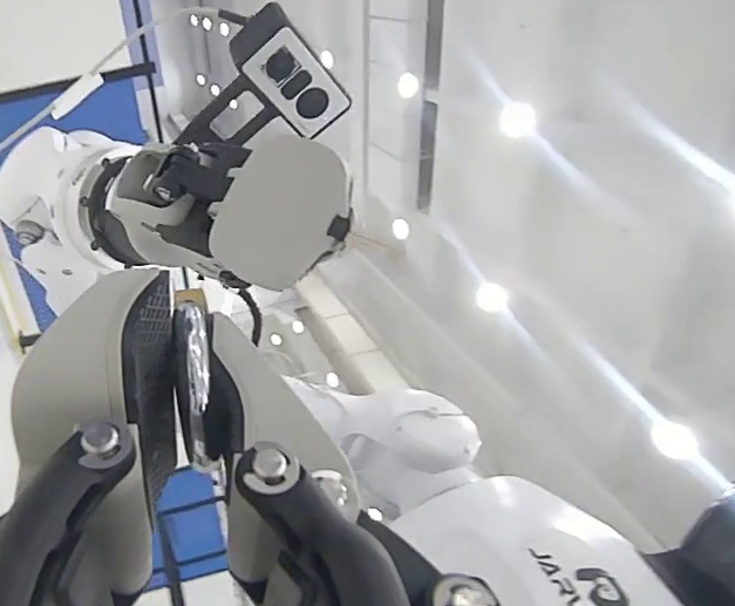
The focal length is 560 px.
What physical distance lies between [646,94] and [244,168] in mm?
8113

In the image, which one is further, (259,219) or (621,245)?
(621,245)

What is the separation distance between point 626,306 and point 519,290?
141.2cm

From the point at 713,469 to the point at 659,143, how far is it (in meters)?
3.704

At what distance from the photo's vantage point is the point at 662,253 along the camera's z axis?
7511 mm

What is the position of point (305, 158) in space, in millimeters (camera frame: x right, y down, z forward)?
(-23, -55, 219)

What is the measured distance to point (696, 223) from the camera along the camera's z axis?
7.207m

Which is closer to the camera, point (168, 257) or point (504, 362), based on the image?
point (168, 257)

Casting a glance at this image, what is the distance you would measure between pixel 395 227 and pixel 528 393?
3489mm

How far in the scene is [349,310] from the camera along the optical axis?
11303 millimetres

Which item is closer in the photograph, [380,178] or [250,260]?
[250,260]

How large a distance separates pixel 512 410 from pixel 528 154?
3657 mm

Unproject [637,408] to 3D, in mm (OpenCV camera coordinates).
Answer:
(3207, 1303, 7869)

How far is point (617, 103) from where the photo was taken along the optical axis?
762.2cm

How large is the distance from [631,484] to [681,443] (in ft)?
2.857

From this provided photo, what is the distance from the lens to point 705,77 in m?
6.879

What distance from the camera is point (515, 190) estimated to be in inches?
345.87

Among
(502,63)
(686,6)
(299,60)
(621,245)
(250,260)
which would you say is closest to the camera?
(250,260)

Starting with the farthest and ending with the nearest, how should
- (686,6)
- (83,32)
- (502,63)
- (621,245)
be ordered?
(502,63)
(621,245)
(686,6)
(83,32)

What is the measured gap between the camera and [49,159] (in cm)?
32.3

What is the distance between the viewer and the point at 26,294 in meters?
3.354

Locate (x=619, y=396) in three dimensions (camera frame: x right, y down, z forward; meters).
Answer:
(3.057, 1.183, 8.001)

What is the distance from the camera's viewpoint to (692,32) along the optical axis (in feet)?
22.559
